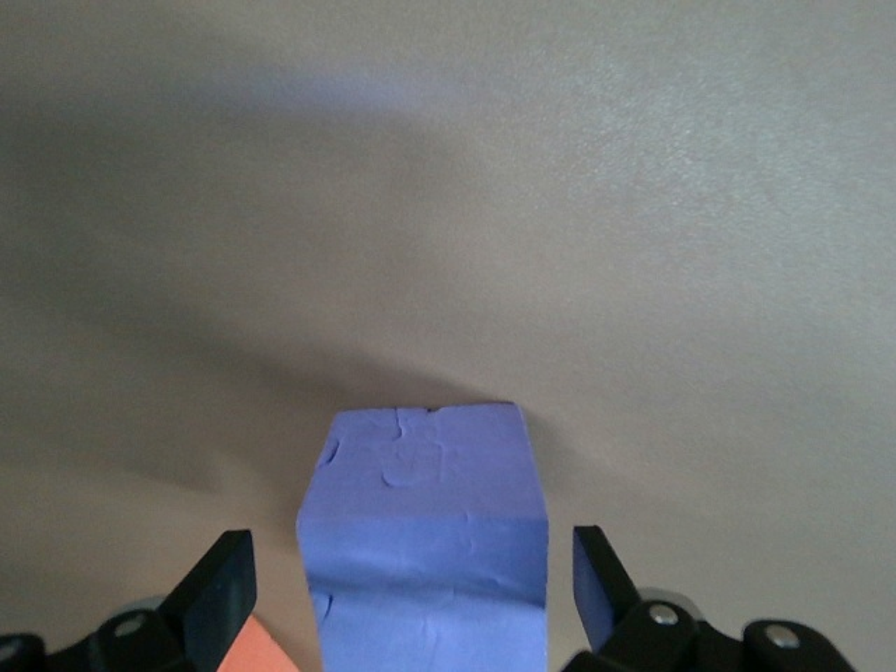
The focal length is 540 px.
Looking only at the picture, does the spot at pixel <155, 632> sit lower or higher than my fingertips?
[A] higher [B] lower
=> [B]
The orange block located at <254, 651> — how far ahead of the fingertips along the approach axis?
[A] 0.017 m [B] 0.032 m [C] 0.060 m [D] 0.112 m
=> [B]
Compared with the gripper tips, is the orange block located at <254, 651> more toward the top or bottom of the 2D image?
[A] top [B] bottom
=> [B]
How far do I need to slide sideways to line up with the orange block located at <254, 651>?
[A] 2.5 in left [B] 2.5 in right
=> [A]
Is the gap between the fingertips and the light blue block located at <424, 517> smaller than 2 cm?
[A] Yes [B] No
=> [B]
